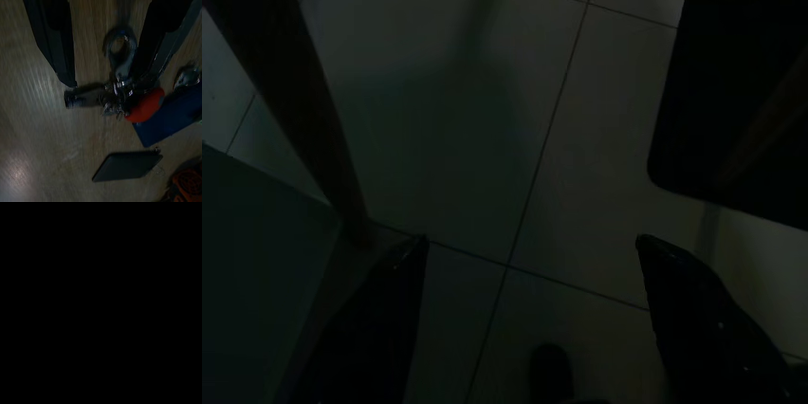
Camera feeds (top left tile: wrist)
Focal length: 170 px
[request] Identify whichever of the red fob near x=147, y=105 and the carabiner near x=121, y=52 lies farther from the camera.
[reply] the red fob
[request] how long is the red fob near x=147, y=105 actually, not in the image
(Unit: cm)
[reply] ~4.4 centimetres
